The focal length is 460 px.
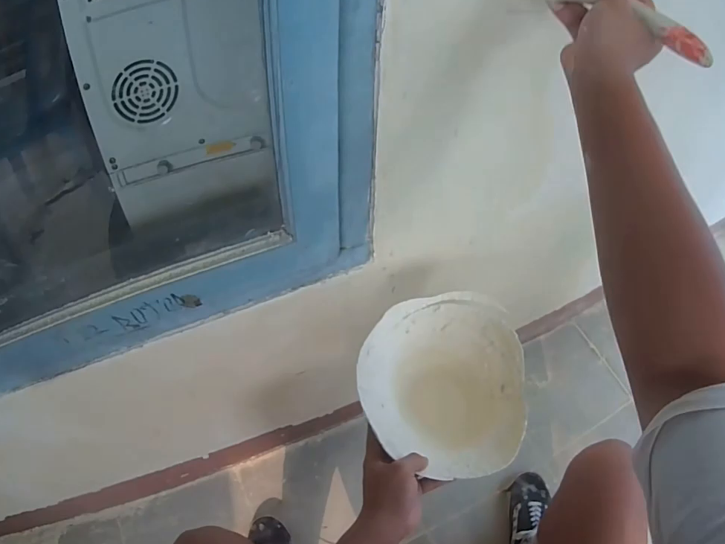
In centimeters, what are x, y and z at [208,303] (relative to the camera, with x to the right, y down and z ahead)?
(-17.2, 3.4, 49.2)

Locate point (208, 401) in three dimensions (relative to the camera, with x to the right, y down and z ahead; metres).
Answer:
(-0.236, 0.194, 0.647)

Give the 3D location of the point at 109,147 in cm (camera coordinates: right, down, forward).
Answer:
(-37.2, -17.9, 57.7)

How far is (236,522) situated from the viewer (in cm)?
78.3

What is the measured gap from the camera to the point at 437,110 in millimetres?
434

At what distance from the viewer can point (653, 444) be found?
0.700ft

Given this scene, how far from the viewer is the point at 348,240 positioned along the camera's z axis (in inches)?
20.67

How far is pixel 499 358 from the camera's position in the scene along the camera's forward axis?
544 mm

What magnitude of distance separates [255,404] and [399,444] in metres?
0.34

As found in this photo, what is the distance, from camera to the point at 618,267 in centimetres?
26.1

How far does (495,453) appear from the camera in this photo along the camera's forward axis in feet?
1.56

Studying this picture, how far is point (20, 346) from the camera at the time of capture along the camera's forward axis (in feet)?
1.27

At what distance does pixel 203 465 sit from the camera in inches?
31.80
